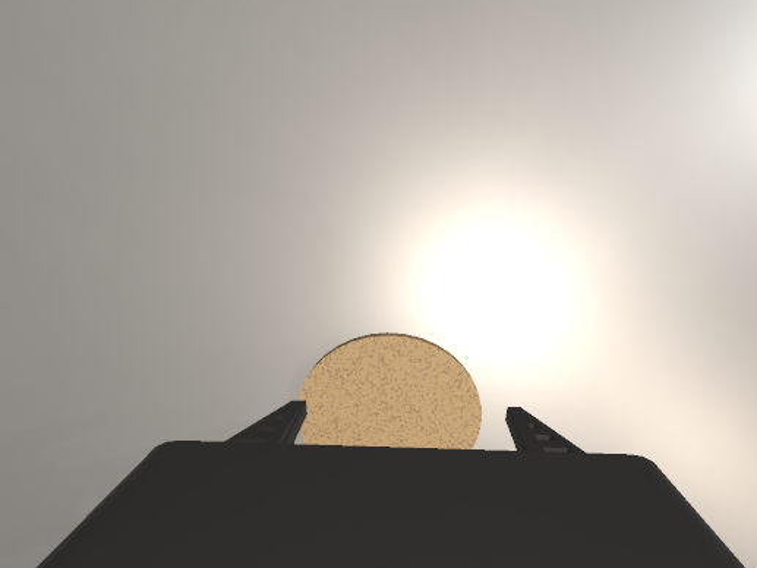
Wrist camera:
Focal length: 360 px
Determine if the end effector, advanced 41 mm along its pointing direction, would still be short of the coaster at (391, 395).
Options: Yes | No
Answer: Yes
The coaster at (391, 395), left or right of the fingertips, and how much?
Answer: left: 9 mm
How far are the pincers' tips from the spot at (120, 147)?
Options: 100 mm | 163 mm
Answer: 163 mm
Can you tell me how I should move the hand, sideways, vertically and forward or back, to get to the spot at (377, 0)?
Options: left: 12 mm, then down: 142 mm, then forward: 58 mm | left: 12 mm, then up: 142 mm, then forward: 58 mm
Answer: left: 12 mm, then up: 142 mm, then forward: 58 mm
